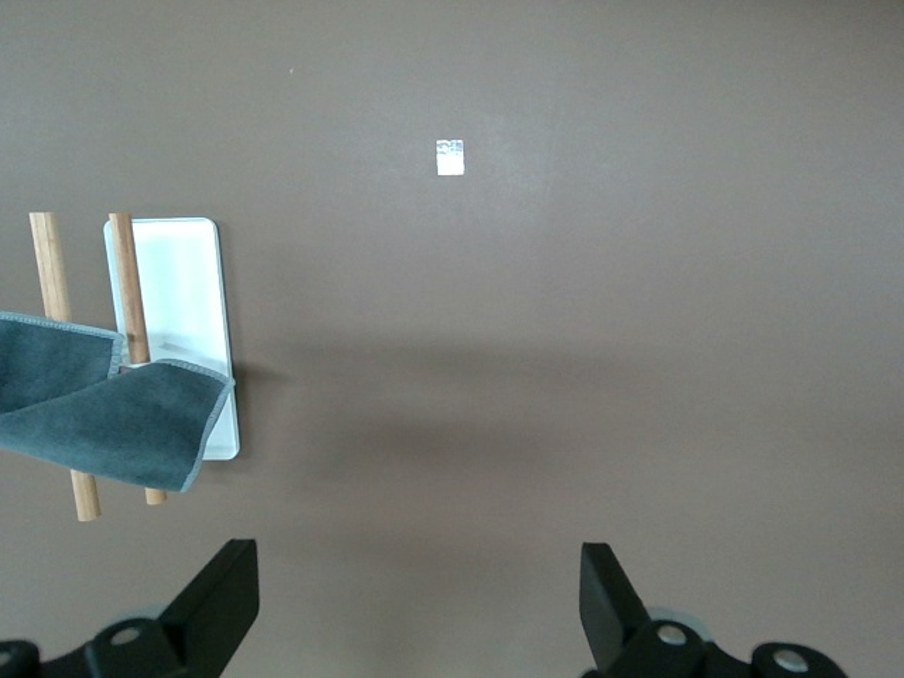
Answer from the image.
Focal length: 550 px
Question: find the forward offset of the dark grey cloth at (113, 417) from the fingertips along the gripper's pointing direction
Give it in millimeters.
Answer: 240 millimeters.

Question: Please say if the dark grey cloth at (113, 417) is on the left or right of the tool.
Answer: Left.

